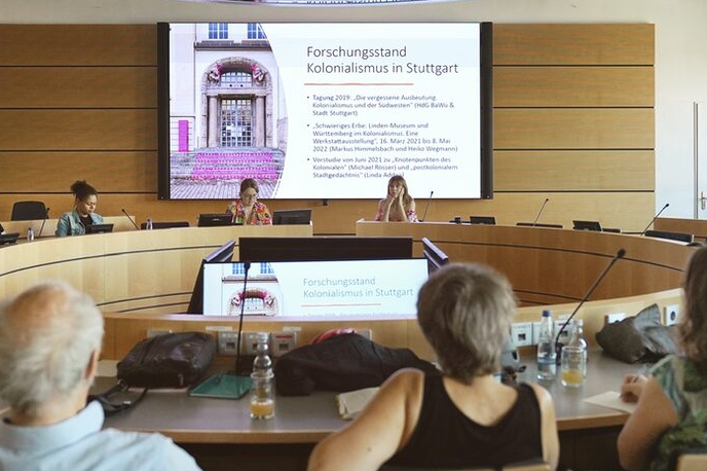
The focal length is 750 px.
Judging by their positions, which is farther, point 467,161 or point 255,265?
point 467,161

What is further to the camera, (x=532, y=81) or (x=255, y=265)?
(x=532, y=81)

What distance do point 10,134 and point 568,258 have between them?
20.2 ft

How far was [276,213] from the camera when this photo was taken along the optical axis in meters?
6.68

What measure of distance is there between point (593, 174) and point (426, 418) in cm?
758

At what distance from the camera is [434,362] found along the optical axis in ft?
8.45

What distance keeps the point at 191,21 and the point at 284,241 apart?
5040mm

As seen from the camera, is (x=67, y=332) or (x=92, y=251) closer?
(x=67, y=332)

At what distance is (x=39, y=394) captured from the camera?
4.35ft

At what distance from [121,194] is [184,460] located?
24.6 ft

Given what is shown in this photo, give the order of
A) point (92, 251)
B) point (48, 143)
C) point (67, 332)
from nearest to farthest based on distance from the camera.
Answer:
point (67, 332), point (92, 251), point (48, 143)

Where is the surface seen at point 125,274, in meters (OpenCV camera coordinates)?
(-1.83, 0.31, 6.02)

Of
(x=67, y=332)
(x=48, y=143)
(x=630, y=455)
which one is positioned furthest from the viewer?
(x=48, y=143)

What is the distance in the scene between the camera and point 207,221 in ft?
21.7

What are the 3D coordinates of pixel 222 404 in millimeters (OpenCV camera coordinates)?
(-383, 493, 2191)

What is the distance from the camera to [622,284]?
18.9 ft

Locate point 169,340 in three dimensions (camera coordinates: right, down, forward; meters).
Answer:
(-0.61, 0.35, 2.48)

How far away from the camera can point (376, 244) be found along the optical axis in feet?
14.1

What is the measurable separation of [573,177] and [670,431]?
719 centimetres

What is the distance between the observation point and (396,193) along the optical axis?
7247 millimetres

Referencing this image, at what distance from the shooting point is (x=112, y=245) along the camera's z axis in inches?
232

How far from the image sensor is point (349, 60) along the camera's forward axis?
330 inches

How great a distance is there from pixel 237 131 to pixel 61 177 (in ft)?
6.78
